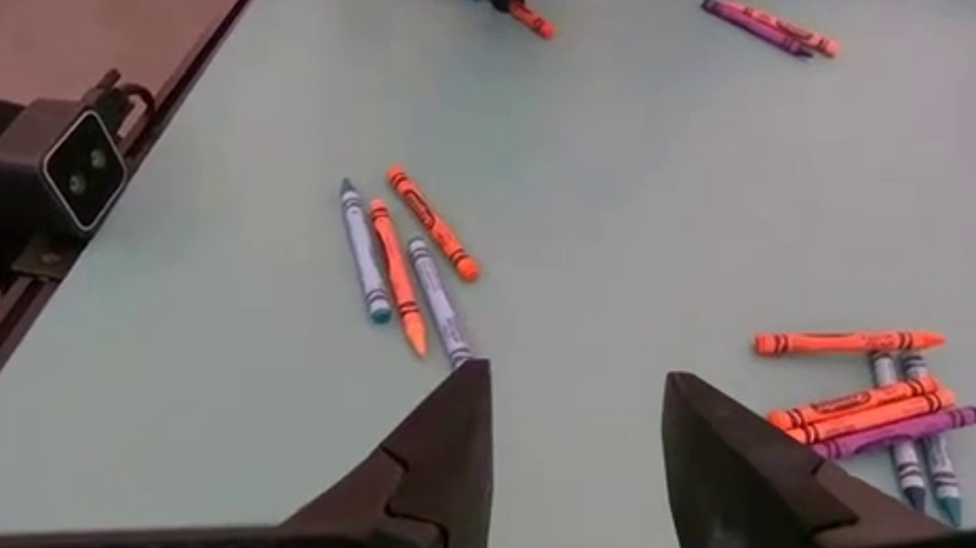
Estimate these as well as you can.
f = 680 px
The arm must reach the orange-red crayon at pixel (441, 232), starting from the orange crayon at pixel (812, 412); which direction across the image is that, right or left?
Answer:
left
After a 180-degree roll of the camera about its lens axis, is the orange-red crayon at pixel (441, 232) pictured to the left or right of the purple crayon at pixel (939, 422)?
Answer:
right
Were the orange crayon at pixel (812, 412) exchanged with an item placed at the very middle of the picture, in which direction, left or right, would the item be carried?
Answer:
right
